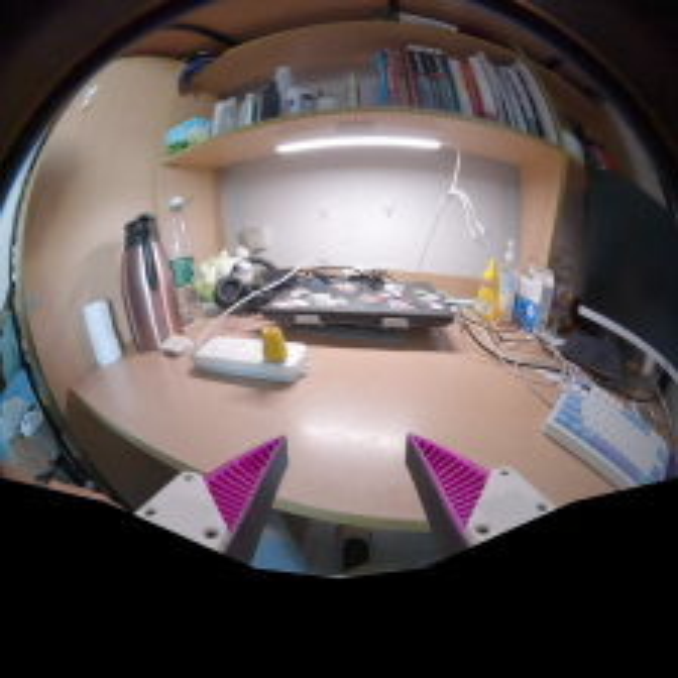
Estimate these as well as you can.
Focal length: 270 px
**Can you measure the yellow charger at <276, 343> to the surface at <443, 513>? Reply in plain English.**
Around 300 millimetres, point to point.

**Does the surface at <140, 473> appear deeper in the image than the white power strip? Write 1 for yes and 0 for no.**
1

**Locate a steel flask and estimate the distance from the camera (millimeters).**
<146, 289>, 414 millimetres

**Give an estimate of the distance between the surface at <473, 452> and the surface at <404, 222>. Reply in plain English.**
I get 754 millimetres.

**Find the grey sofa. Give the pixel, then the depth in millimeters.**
I can't spot any grey sofa.

**Check the photo: how much farther is the surface at <152, 279> than the wooden desk at <379, 404>? Reply in plain English.**
The surface at <152, 279> sits 62 millimetres further back.

**How far from the camera would you say the surface at <394, 364> is? Reply in plain English.**
Approximately 411 millimetres.

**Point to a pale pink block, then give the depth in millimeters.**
I don't see a pale pink block.

